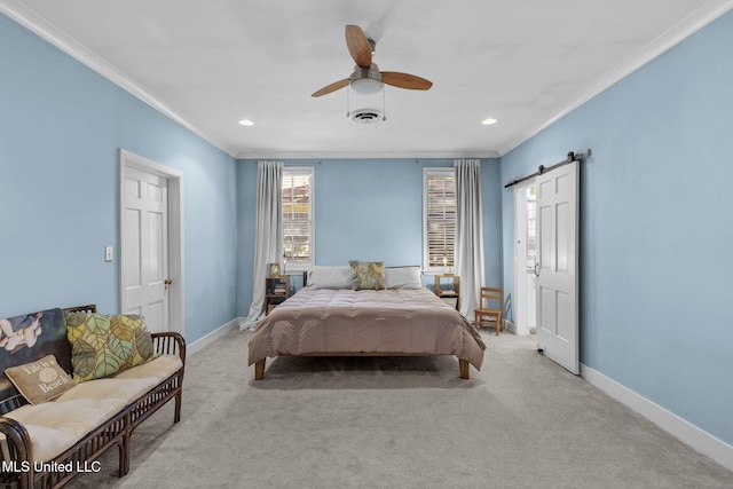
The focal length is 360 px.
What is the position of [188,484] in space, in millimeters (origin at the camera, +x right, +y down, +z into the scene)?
(-962, 1299, 1927)

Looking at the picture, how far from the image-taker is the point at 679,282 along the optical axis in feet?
7.89

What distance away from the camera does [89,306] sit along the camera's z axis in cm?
261

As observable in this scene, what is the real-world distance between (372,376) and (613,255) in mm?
2405

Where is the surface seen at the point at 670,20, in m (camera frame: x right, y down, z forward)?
(1.96, -1.45, 2.30)

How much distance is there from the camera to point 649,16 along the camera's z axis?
2.27 metres

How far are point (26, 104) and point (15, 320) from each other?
1323 mm

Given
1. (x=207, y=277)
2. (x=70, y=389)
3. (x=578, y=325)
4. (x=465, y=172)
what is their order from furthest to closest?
(x=465, y=172)
(x=207, y=277)
(x=578, y=325)
(x=70, y=389)

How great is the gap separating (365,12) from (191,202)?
3137 millimetres

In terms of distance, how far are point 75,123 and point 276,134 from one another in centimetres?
241

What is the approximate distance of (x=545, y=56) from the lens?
9.14 feet

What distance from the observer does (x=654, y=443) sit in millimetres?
2318

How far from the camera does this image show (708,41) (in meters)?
2.22

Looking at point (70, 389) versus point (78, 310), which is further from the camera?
point (78, 310)

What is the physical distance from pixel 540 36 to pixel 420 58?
845 millimetres

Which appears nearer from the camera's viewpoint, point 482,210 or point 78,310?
point 78,310

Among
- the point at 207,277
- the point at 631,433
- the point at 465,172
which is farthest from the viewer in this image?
the point at 465,172

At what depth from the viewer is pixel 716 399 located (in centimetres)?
215

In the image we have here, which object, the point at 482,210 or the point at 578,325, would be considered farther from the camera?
the point at 482,210

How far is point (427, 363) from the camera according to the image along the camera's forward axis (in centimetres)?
381

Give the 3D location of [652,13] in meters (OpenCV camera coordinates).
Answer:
(1.79, -1.45, 2.24)

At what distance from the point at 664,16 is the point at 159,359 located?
4.05 m

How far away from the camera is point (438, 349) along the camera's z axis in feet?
11.1
